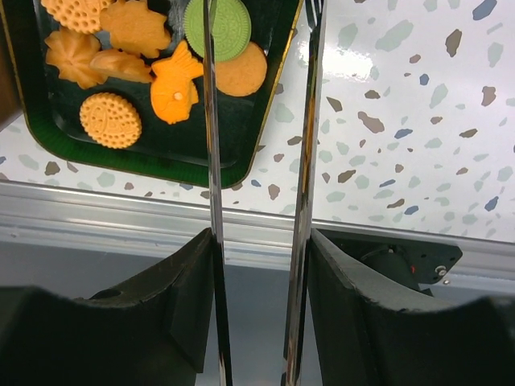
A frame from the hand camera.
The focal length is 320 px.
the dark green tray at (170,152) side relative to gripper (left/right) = left
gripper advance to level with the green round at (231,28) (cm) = 14.0
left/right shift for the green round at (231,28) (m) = 0.021 left
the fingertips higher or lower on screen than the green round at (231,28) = lower
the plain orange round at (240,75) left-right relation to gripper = left
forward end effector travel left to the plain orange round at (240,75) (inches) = 5.5
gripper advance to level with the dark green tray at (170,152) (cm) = 13.6
